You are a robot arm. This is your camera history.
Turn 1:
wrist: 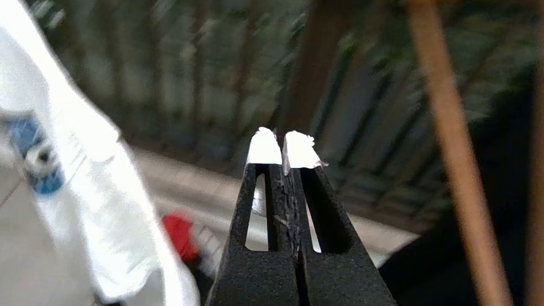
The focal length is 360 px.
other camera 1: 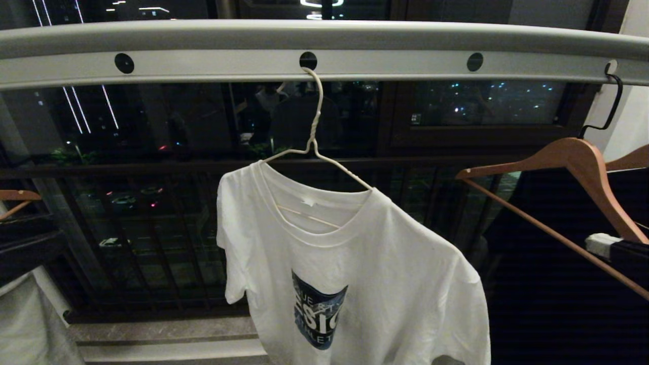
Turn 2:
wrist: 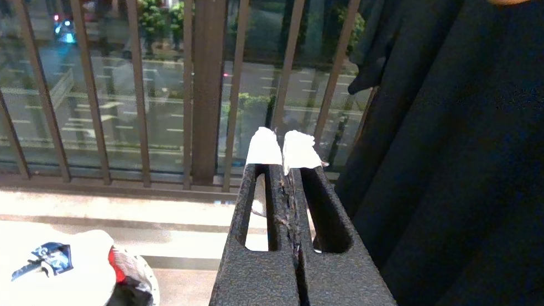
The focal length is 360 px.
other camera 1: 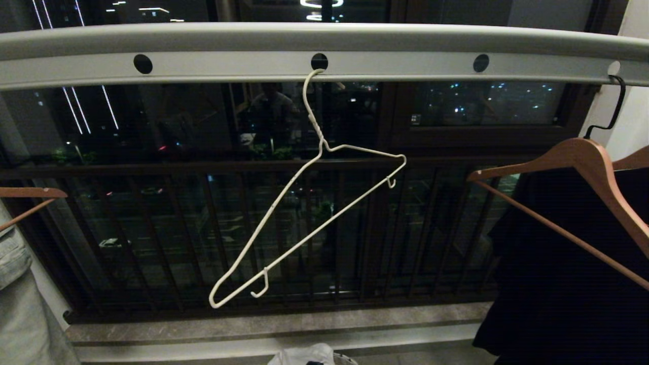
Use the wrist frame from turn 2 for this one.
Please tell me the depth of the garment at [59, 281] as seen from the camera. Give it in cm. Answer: 73.5 centimetres.
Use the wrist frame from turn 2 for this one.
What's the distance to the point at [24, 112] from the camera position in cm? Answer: The depth is 100.5 centimetres.
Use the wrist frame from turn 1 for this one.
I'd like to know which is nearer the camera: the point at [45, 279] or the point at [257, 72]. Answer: The nearer one is the point at [257, 72].
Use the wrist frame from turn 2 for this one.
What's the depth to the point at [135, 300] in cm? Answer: Around 77.2 centimetres.
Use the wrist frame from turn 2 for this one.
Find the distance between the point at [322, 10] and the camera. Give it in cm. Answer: Approximately 84.3 centimetres.
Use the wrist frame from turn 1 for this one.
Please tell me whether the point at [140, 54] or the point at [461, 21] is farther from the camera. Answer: The point at [140, 54] is further away.
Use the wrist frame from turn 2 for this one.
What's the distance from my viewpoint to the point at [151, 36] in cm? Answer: That's 87.5 centimetres.
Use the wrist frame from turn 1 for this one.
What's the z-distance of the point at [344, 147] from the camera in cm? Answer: It's roughly 105.2 centimetres from the lens.
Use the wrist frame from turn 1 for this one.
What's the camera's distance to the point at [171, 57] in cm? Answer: Close to 97.1 centimetres.
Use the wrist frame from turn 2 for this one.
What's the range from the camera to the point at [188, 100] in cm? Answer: It's roughly 96.4 centimetres from the lens.
